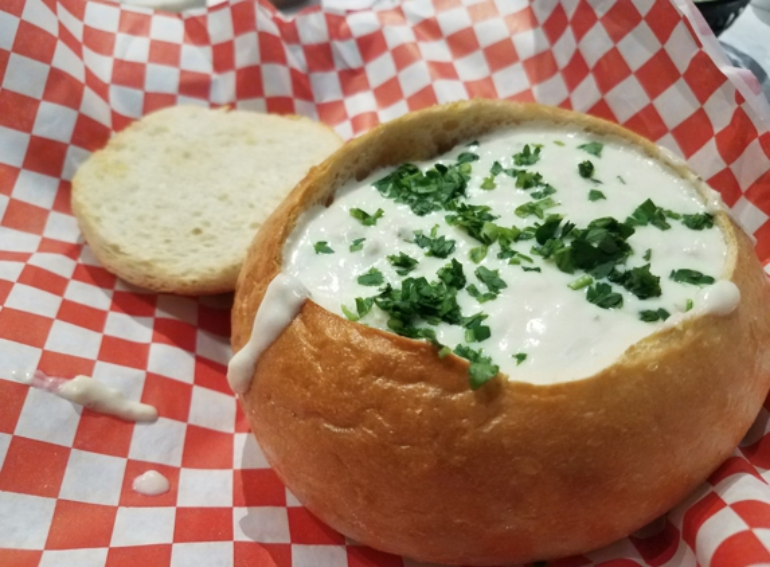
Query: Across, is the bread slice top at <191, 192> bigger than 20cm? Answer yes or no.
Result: No
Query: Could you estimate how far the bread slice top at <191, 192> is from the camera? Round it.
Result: 35cm
